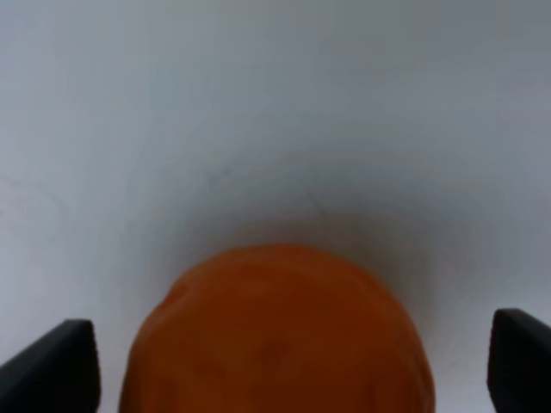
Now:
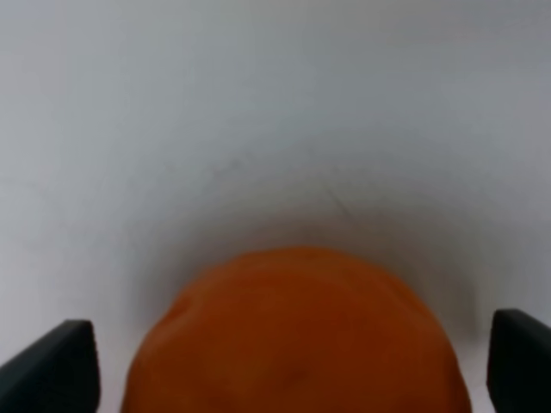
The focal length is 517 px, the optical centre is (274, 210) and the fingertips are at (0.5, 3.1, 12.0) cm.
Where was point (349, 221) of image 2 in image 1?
[325, 221]
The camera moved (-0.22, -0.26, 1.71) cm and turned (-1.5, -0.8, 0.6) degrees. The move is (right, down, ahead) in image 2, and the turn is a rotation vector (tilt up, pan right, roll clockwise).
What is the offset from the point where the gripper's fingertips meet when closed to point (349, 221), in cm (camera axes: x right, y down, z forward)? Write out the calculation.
In image 1: (325, 221)
Lens distortion: small
Without the rotation = (325, 221) rotated by (1.5, 0.8, -0.6) degrees = (332, 207)
Shift in x = 332 - 349 = -17 px
Pixels from centre = 332 - 274 = 58 px
Depth = (focal length * move right - pixels from centre * move ahead) / shift = (517 * (-0.22) - 58 * 1.71) / (-17) = (-113.74 - 99.18) / (-17) = -212.92 / (-17) = 12.5 cm
Right of the camera = (x - centre x) * depth / focal length = (349 - 274) * 12.5 / 517 = 1.8 cm
Down from the camera = (y - centre y) * depth / focal length = (221 - 210) * 12.5 / 517 = 0.3 cm
From the fingertips = (right, down, depth) - fingertips = (1.8, 0.3, 12.5) - (0.5, 3.1, 12.0) = (1.3, -2.8, 0.5) cm
Between the fingers? no
